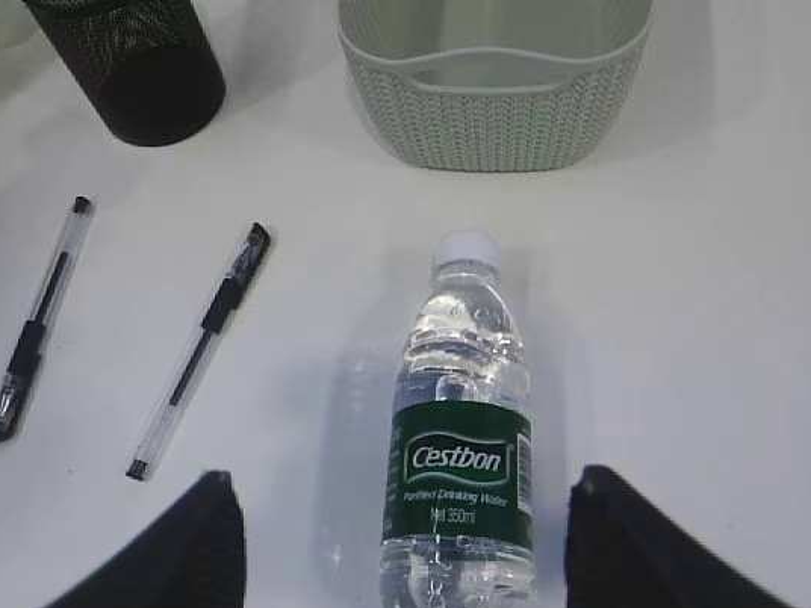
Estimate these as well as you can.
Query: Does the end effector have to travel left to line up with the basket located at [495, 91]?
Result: No.
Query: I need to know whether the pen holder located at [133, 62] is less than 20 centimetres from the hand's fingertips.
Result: No.
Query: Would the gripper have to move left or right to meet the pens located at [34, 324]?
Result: Left.
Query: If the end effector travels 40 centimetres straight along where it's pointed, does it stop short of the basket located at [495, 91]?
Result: No.
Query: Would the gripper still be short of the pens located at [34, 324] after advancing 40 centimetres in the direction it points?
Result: No.
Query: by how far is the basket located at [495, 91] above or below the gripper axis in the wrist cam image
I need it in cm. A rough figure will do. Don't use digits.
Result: Up by three centimetres.
